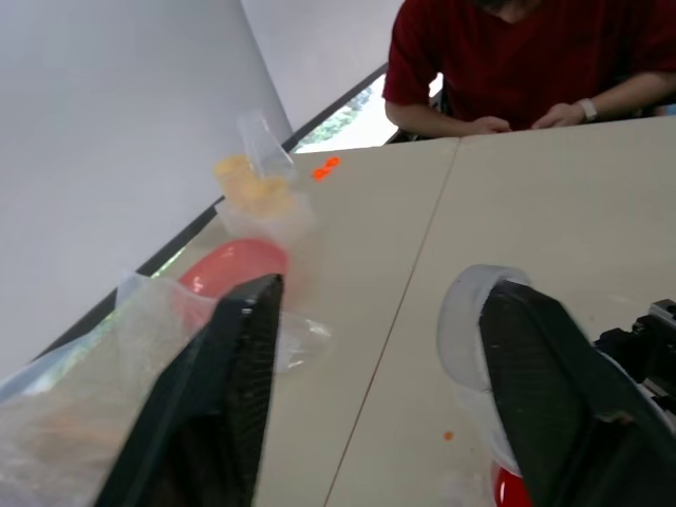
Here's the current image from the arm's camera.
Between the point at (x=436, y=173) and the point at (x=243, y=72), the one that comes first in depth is the point at (x=436, y=173).
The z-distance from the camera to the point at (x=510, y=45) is eighty-four centimetres.
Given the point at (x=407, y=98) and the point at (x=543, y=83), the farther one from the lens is the point at (x=407, y=98).
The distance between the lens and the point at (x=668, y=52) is eighty centimetres.
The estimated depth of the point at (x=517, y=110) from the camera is ninety centimetres.
